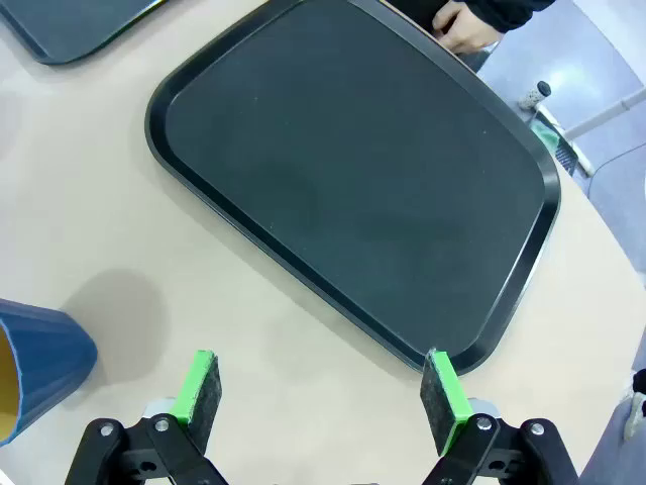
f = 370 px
Question: How far into the scene is the point at 91,255, counting from the camera? (in cm)
Answer: 23

Question: how far away is the point at 292,331 from the camera in this shot
(in cm)
Answer: 26

Question: Is the point at 540,93 or is the point at 532,235 the farther one from the camera?
Answer: point at 540,93

Question: How far apart, point to point, are the point at 368,362 and the point at 532,235? (in cm)
Answer: 20

